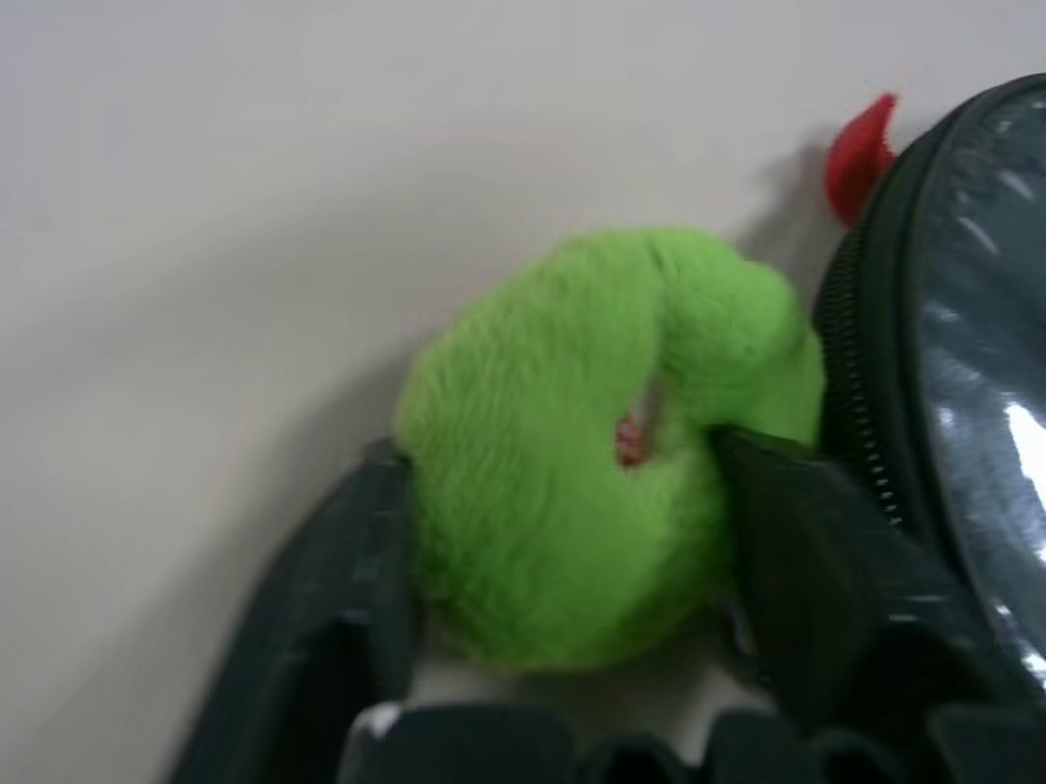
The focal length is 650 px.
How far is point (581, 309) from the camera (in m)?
0.09
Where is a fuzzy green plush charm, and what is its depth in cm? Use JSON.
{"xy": [564, 559], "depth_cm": 8.5}
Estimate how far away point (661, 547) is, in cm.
9.1
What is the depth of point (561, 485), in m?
0.09
